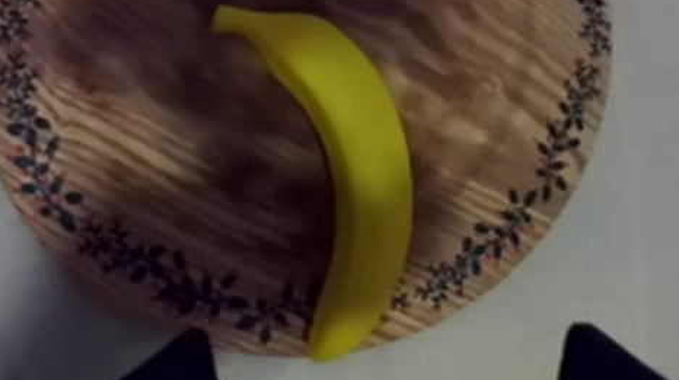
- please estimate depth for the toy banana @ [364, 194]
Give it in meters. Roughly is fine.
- approximately 0.21 m
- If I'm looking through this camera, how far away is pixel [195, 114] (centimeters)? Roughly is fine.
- approximately 22 cm
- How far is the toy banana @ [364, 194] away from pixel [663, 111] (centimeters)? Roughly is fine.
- approximately 20 cm
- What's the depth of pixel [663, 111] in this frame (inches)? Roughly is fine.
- approximately 11 in
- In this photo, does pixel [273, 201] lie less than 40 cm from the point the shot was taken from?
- yes
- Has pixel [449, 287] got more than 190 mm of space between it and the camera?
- yes
